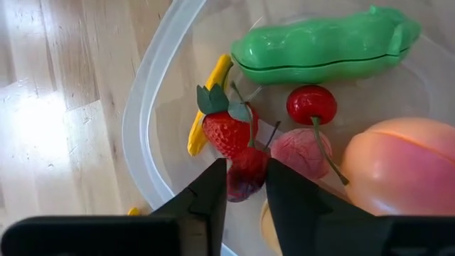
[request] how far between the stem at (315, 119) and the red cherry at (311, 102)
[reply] The straight-line distance between the stem at (315, 119) and the red cherry at (311, 102) is 0.9 centimetres.
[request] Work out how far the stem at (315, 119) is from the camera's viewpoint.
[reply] From the viewpoint of this photo, the stem at (315, 119) is 11.3 centimetres away.
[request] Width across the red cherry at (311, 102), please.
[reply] Width-wise, the red cherry at (311, 102) comes in at 2.4 centimetres.
